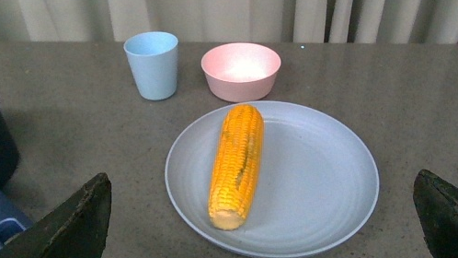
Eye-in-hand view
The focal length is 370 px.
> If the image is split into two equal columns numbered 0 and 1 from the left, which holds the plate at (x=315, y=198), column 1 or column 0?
column 1
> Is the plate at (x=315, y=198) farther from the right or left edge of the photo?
left
